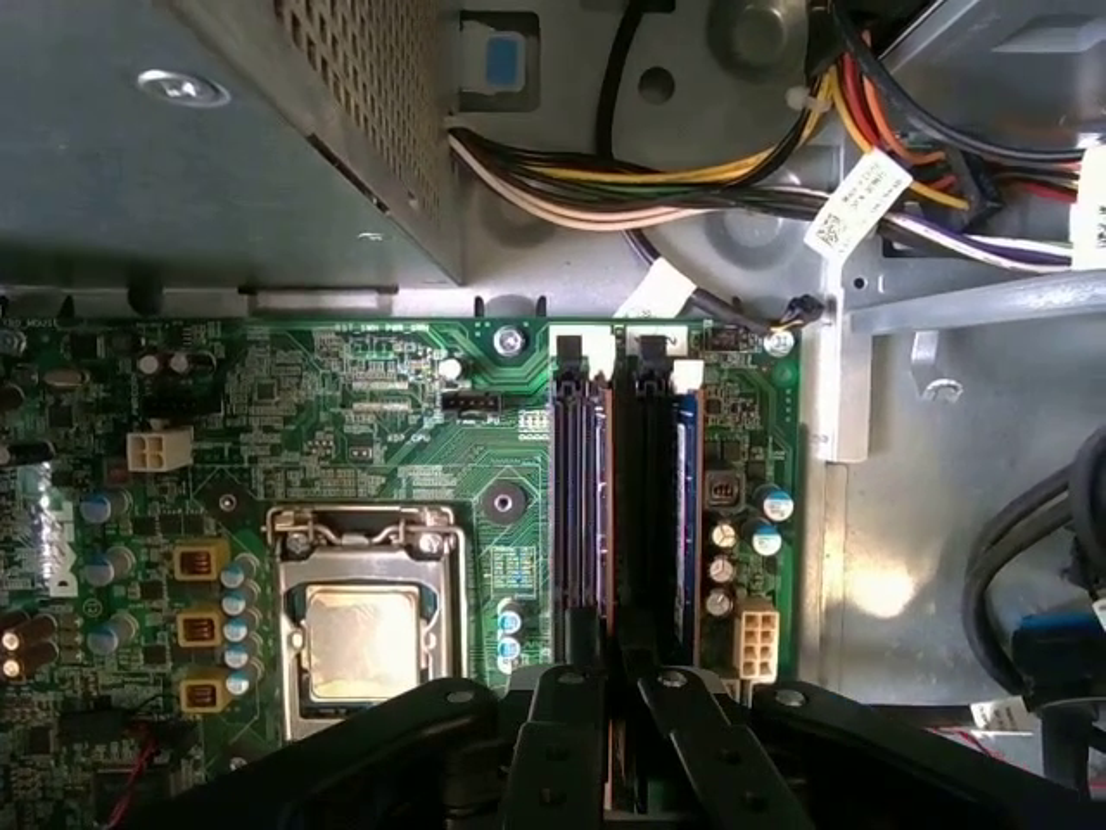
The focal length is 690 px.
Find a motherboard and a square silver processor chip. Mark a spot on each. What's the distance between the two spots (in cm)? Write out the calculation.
Motherboard: pixel (273, 526), depth ≈ 18.1 cm
Square silver processor chip: pixel (363, 649), depth ≈ 18.4 cm
Offset across the image ≈ 4.1 cm
Depth offset = 18.4 - 18.1 = 0.3 cm
Distance = √(offset across the image² + depth offset²) = √(4.1² + 0.3²) = 4.1 cm
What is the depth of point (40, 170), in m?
0.07
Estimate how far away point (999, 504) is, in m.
0.20
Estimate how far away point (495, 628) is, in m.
0.19
